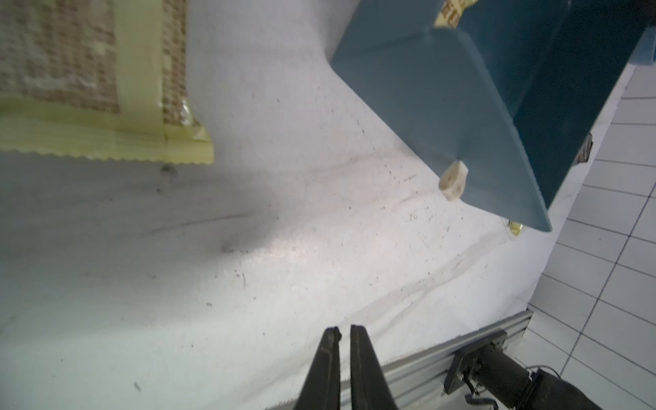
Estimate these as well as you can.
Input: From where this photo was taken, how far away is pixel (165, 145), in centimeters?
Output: 7.2 cm or so.
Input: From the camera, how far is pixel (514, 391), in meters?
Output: Around 0.341 m.
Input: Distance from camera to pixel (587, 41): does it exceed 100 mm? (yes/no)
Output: Yes
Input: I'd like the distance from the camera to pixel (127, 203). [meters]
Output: It's about 0.083 m away.
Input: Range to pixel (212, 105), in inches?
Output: 3.5 in from the camera.
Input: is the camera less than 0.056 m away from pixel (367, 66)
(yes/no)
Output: No
